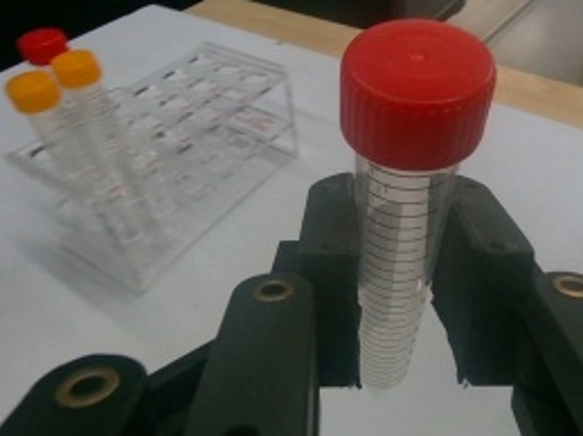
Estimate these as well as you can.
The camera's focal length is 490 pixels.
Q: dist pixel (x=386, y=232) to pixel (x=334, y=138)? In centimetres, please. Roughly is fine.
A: The segment joining pixel (x=386, y=232) and pixel (x=334, y=138) has a length of 31 cm.
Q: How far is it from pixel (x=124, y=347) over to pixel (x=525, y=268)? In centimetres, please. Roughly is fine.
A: The segment joining pixel (x=124, y=347) and pixel (x=525, y=268) has a length of 25 cm.
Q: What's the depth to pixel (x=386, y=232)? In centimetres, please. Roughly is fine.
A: From the look of it, pixel (x=386, y=232) is 8 cm from the camera.
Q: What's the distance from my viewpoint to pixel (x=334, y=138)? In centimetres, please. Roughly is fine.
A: The estimated depth of pixel (x=334, y=138) from the camera is 39 cm.
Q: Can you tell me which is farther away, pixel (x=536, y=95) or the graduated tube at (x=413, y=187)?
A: Between pixel (x=536, y=95) and the graduated tube at (x=413, y=187), the object deeper in the scene is pixel (x=536, y=95).
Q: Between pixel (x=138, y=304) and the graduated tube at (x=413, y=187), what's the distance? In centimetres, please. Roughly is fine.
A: The distance from pixel (x=138, y=304) to the graduated tube at (x=413, y=187) is 26 cm.
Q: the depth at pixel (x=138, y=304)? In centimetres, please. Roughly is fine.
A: Pixel (x=138, y=304) has a depth from the camera of 30 cm.
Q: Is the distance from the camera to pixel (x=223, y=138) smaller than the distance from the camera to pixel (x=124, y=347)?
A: no
